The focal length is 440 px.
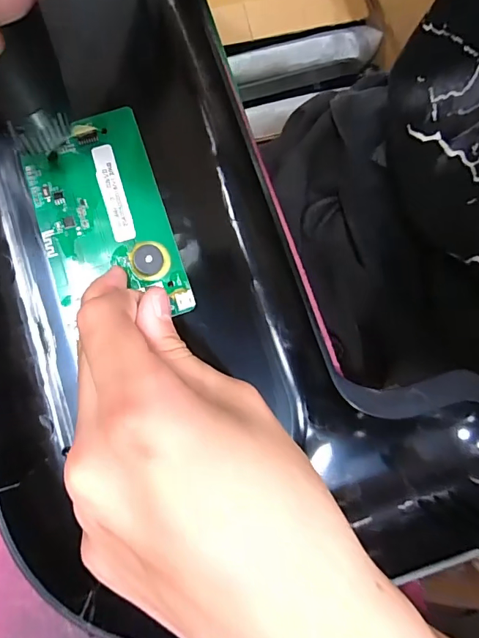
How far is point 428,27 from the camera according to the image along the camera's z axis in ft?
0.939

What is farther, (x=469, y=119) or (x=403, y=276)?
(x=403, y=276)

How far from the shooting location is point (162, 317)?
0.166 meters

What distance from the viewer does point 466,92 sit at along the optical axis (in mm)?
302

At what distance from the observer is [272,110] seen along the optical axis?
0.820 meters

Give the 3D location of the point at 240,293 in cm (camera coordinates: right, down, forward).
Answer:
(-0.4, -2.0, 26.7)

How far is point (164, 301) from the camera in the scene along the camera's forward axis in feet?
0.552

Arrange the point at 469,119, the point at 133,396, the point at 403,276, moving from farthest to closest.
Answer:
the point at 403,276
the point at 469,119
the point at 133,396

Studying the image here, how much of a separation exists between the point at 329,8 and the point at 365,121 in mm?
647

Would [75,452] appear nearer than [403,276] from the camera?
Yes

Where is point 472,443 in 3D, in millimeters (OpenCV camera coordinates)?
(95, 48, 220)

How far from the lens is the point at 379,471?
0.222 m

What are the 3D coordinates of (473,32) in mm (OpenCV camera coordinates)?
(137, -179, 274)

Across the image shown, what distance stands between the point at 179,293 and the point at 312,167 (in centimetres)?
27.2

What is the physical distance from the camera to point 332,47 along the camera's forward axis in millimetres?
868

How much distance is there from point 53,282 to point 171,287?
0.056 metres

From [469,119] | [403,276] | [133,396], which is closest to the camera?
[133,396]

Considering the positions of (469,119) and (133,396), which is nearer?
(133,396)

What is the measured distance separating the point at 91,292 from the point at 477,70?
11.09 inches

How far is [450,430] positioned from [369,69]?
87.7 centimetres

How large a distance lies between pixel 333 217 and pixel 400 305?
0.096 meters

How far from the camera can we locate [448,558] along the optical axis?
7.34 inches

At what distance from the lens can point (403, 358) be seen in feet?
1.312
